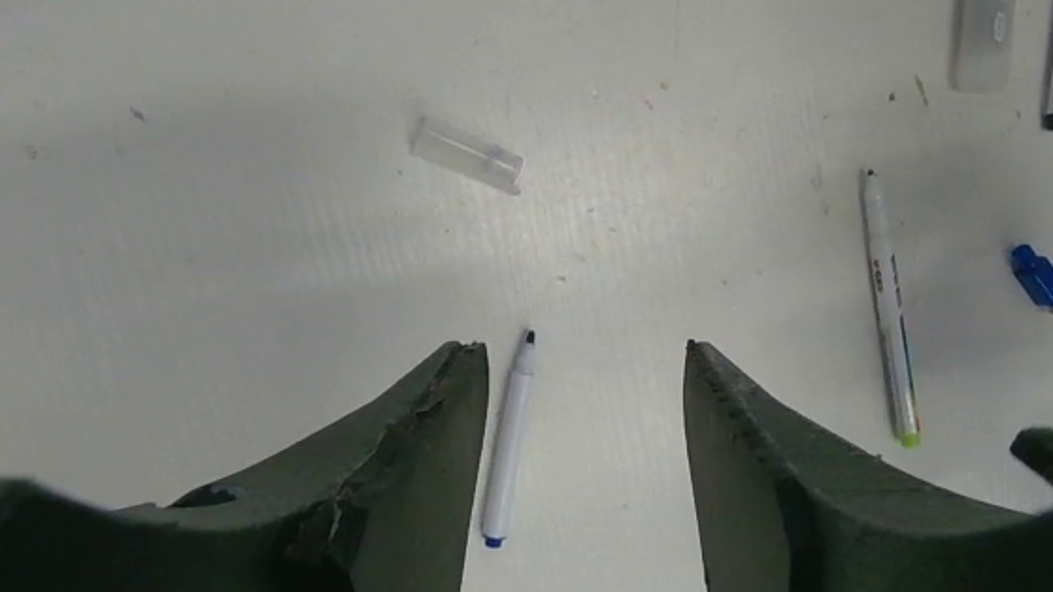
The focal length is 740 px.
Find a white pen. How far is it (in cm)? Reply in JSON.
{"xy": [512, 425], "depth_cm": 29.6}
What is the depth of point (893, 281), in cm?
33.9
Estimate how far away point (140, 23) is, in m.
0.25
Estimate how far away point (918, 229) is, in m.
0.34
